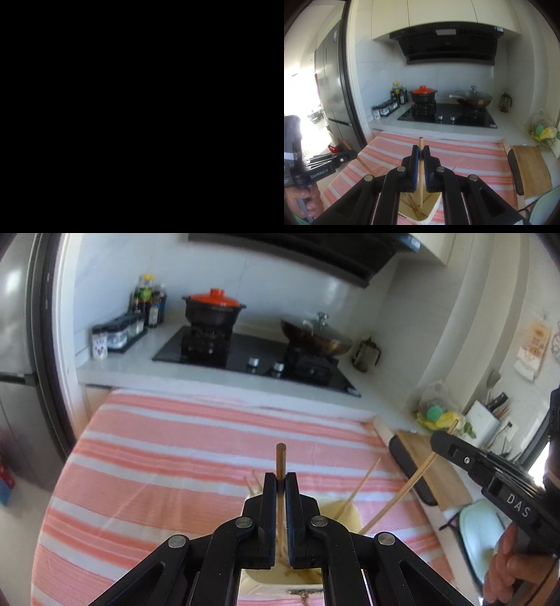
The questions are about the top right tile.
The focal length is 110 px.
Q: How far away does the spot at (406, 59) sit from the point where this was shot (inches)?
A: 41.7 inches.
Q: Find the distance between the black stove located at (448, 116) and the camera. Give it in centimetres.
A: 81.3 centimetres.
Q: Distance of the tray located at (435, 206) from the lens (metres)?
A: 0.211 metres.
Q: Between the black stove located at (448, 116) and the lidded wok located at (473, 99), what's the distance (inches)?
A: 9.6 inches.
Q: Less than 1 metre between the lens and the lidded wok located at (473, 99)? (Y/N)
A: Y.
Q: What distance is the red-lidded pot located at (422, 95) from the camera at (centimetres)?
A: 82.9 centimetres.
